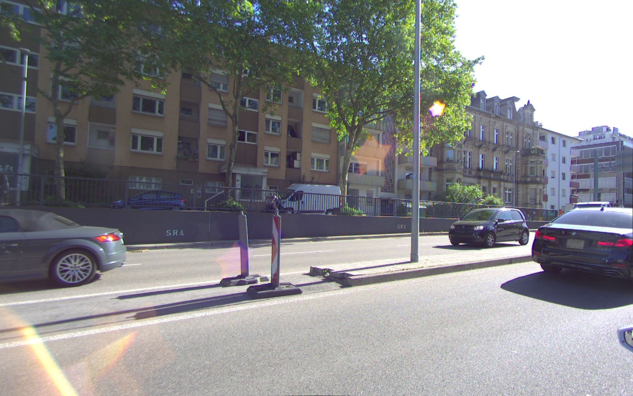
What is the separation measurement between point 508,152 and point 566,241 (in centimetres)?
4865

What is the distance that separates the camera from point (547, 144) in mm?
53886

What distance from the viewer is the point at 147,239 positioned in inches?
254

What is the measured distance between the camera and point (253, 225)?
14.2 metres

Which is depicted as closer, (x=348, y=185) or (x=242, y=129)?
(x=242, y=129)

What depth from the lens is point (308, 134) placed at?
1211 inches

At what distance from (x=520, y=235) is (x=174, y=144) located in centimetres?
2425

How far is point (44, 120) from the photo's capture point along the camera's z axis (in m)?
21.0

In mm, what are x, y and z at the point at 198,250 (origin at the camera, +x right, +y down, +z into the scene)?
(-4045, 1613, 10905)

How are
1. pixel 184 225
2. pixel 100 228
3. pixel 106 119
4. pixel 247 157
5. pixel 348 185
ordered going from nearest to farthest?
1. pixel 100 228
2. pixel 184 225
3. pixel 106 119
4. pixel 247 157
5. pixel 348 185

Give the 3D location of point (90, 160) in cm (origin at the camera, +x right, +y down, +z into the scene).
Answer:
(-1566, -265, 2228)

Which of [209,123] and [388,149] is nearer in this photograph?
[209,123]

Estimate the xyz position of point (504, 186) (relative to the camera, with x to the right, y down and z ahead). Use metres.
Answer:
(27.50, -1.94, 48.12)

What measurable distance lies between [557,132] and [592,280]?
6178 centimetres

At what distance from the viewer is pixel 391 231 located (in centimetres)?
1787

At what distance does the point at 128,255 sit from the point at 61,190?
15136mm

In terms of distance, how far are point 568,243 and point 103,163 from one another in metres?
26.0

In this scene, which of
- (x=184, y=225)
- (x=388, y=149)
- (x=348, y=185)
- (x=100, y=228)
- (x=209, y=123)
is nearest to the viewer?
(x=100, y=228)

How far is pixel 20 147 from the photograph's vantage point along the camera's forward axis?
62.0ft

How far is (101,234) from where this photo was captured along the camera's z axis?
6042 mm

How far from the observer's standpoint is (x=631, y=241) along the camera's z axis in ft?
17.2

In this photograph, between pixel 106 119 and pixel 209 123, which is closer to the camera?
pixel 106 119

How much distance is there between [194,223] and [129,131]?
14.9 m
